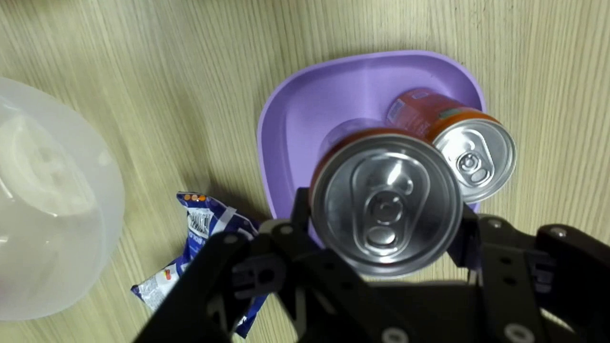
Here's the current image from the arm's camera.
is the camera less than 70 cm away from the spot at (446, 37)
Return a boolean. true
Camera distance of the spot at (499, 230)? 12.2 cm
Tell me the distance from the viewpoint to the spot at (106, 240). 27.2 cm
